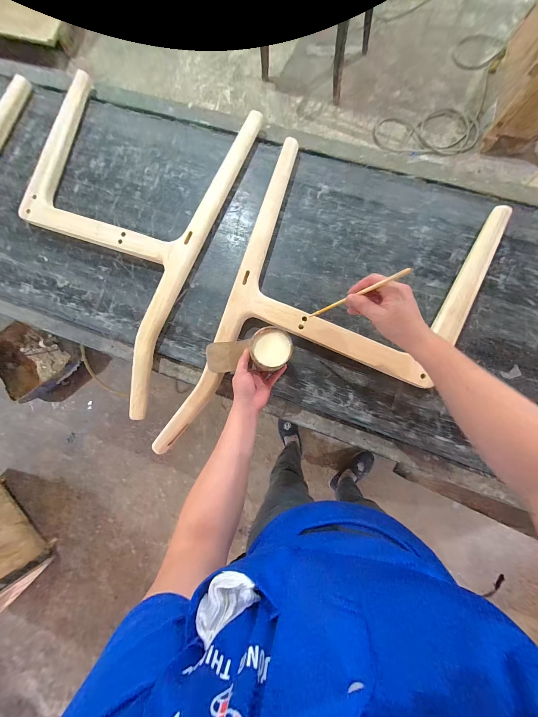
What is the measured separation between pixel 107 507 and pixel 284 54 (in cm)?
251.0

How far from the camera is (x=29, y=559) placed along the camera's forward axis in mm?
1078

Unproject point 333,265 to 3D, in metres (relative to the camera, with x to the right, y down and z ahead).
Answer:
(0.148, -0.215, 0.593)

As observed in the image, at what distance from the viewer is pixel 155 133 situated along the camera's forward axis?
66.9cm

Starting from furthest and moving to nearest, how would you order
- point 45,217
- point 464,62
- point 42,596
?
point 464,62 → point 42,596 → point 45,217

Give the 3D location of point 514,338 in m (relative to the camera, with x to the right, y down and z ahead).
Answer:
(0.526, -0.043, 0.551)

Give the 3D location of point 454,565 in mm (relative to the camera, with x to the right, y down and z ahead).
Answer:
(789, 884, 1096)

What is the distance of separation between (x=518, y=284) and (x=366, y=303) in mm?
448

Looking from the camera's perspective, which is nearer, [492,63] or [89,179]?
[89,179]

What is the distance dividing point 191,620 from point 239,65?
2200 millimetres

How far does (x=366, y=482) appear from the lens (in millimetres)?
1160

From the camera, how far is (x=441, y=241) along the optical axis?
1.893ft

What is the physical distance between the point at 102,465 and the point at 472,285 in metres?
1.675

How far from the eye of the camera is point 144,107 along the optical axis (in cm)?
68.5

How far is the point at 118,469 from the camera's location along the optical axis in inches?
49.29

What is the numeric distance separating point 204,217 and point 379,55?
1615 mm

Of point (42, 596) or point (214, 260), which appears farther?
point (42, 596)

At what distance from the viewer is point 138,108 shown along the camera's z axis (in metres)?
0.683

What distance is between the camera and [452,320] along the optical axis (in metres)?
0.525

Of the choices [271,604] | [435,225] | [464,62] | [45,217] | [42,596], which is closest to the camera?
[271,604]

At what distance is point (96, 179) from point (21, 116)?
0.302 metres

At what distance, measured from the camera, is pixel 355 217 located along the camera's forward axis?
60.3 centimetres
